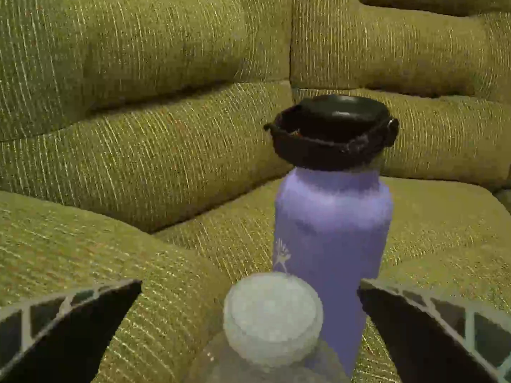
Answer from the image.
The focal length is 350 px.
Query: What width must the gripper clear to close on the cap at (x=274, y=317)? [millimetres] A rough figure will do. Reply in plain English.
Result: Looks like 27 millimeters.
Query: Depth to the cap at (x=274, y=317), please. [millimetres] A rough figure will do. Reply in plain English.
Result: 93 millimeters from the camera.
